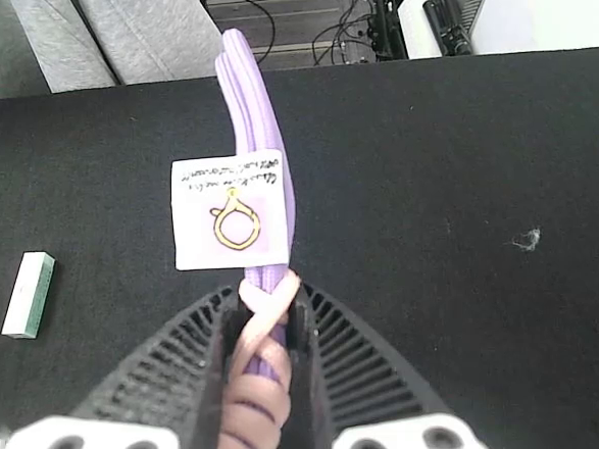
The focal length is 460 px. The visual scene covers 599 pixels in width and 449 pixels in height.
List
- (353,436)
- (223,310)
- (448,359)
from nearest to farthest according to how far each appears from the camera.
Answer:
(353,436)
(223,310)
(448,359)

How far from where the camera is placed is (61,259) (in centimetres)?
35.4

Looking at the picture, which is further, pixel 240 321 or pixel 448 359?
pixel 448 359

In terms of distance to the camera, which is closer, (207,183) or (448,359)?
(207,183)

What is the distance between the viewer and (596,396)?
0.968 feet

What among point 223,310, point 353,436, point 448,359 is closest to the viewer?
point 353,436

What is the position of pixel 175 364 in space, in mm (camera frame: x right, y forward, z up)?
(-27, 101, -30)

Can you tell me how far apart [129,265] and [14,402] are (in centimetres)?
11.7

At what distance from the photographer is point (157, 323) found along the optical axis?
0.33 meters

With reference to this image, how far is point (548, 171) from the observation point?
35.2 centimetres

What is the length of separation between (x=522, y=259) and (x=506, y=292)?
2.7cm

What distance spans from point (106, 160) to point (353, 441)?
1.180 feet

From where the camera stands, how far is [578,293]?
1.045 ft

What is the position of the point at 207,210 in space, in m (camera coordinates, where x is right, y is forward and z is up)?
(-0.026, 0.130, 0.004)

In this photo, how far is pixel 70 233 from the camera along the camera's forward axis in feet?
1.19

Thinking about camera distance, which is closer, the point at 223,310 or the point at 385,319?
the point at 223,310

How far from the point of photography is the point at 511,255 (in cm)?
33.1

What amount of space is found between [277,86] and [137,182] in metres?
0.14

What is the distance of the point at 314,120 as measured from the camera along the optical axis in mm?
383

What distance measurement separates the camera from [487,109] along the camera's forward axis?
0.38 m

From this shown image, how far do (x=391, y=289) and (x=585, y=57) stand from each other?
0.26 m

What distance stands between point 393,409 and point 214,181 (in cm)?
7.6

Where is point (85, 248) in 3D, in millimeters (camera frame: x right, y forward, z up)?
(-165, 356, -18)
